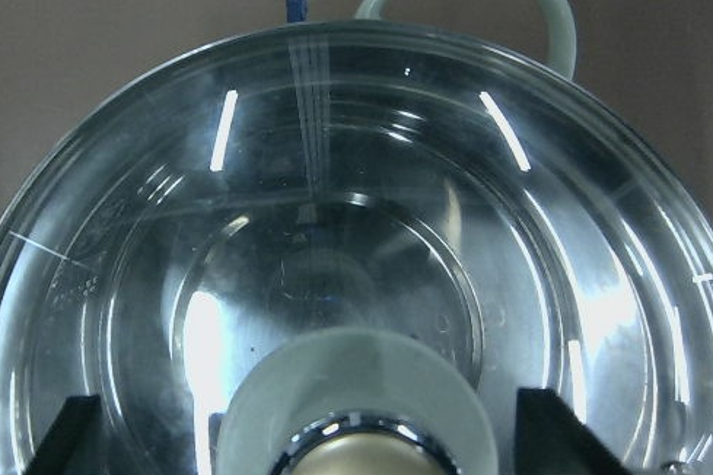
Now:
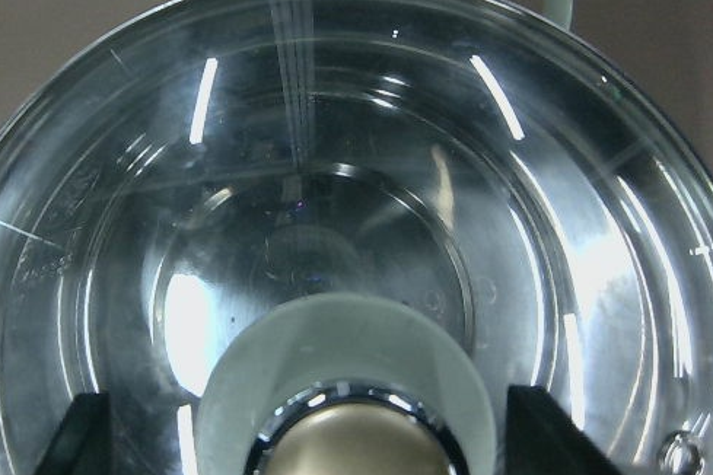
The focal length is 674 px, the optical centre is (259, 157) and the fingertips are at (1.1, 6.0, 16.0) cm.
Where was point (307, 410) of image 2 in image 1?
[322, 438]
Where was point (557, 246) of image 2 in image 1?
[563, 277]
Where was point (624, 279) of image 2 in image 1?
[626, 311]
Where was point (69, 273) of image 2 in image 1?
[93, 295]
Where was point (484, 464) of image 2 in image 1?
out of view
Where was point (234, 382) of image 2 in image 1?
[252, 409]
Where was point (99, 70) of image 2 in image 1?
[130, 110]
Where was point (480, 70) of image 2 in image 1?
[489, 113]
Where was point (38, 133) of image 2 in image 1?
[72, 168]
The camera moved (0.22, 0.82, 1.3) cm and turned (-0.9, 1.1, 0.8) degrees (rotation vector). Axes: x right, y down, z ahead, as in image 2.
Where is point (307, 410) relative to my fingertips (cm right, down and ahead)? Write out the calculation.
Match in image 1: (322, 438)
Lens distortion: small, but the shift is too small to rely on once the turn is undone
Depth by eye ≈ 13.6 cm
Right of the camera = (x − centre x) × depth / focal length = (307 − 259) × 13.6 / 674 = 1.0 cm
Down from the camera = (y − centre y) × depth / focal length = (410 − 157) × 13.6 / 674 = 5.1 cm
Offset = (right, down, depth) − fingertips = (1.0, 5.1, 13.6) − (1.1, 6.0, 16.0) = (-0.1, -0.9, -2.4) cm
Between the fingers? maybe
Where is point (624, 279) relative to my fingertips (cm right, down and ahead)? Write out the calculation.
Match in image 1: (626, 311)
Lens distortion: small, but the shift is too small to rely on once the turn is undone
Depth by eye ≈ 21.0 cm
Right of the camera = (x − centre x) × depth / focal length = (624 − 259) × 21.0 / 674 = 11.4 cm
Down from the camera = (y − centre y) × depth / focal length = (279 − 157) × 21.0 / 674 = 3.8 cm
Offset = (right, down, depth) − fingertips = (11.4, 3.8, 21.0) − (1.1, 6.0, 16.0) = (10.3, -2.2, 5.0) cm
Between the fingers? no
